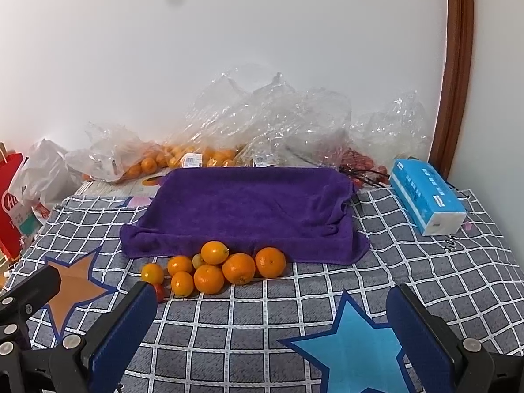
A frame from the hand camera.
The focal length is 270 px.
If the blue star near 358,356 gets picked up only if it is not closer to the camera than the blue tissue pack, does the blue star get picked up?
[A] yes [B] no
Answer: B
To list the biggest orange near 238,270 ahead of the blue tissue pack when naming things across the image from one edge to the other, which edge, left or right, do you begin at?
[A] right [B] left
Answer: B
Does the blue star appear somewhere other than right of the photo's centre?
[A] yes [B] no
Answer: B
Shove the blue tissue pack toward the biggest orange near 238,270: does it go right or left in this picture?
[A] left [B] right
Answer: A
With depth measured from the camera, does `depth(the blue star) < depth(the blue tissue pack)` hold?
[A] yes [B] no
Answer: A
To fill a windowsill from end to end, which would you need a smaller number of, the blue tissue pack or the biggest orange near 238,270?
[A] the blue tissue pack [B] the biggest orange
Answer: A
